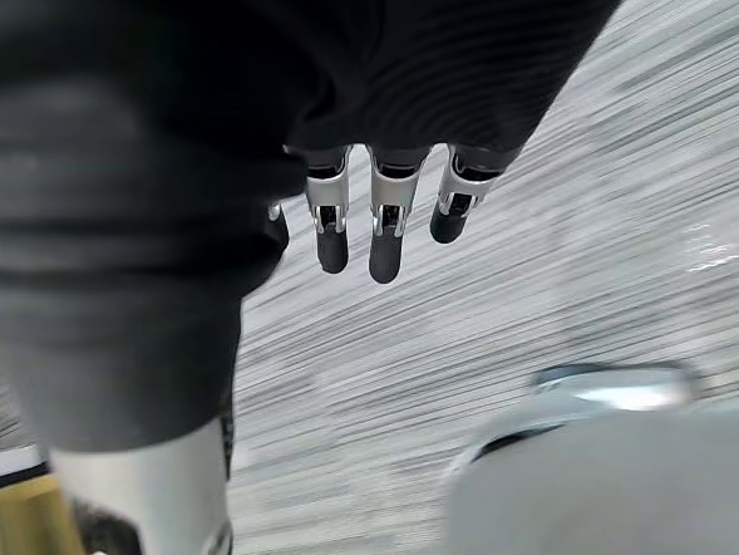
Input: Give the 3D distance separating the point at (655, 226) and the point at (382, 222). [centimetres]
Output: about 47.1 cm
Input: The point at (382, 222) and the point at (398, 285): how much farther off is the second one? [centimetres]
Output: about 46.5 cm
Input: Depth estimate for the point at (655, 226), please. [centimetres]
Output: about 47.2 cm
